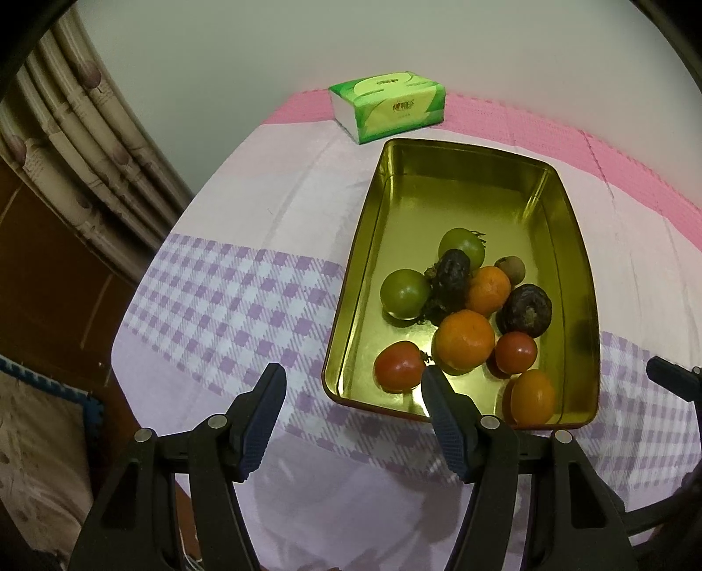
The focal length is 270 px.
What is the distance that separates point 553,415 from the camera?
0.469ft

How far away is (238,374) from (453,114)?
0.439m

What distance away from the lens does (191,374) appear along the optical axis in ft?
0.678

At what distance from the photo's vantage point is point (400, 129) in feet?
0.993

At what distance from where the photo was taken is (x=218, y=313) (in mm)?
229

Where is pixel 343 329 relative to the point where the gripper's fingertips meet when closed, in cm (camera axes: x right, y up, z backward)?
(-0.5, 1.5, -3.8)

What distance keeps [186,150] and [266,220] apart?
2.493 feet

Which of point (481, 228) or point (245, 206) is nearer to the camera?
point (481, 228)

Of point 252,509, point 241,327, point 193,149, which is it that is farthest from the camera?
point 193,149

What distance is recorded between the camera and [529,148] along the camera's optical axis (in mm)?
271

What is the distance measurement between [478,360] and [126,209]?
107.1 cm

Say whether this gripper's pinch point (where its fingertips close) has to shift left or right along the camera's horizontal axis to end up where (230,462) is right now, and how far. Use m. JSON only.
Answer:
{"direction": "left", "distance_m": 0.034}

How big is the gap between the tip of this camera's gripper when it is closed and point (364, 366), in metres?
0.058

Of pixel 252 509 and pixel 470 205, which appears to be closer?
pixel 252 509

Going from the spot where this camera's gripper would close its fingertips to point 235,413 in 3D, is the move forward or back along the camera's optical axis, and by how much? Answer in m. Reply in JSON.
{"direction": "back", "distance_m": 0.053}

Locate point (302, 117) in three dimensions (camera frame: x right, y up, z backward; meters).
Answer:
(-0.082, 0.300, -0.374)

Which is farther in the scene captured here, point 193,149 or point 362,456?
point 193,149

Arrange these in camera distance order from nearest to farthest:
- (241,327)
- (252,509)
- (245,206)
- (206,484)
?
(206,484) < (252,509) < (241,327) < (245,206)

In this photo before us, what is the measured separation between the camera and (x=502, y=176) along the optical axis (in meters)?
0.225

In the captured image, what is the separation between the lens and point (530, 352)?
14.8 centimetres

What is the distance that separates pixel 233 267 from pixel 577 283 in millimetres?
306

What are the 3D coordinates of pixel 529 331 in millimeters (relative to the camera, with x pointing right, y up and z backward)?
(125, -24, -161)

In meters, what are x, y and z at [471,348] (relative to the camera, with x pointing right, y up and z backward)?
(0.074, -0.031, -0.154)

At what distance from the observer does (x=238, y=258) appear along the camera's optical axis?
253 millimetres

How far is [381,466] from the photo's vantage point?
15.6 cm

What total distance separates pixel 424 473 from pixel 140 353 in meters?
0.296

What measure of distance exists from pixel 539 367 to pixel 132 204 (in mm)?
1119
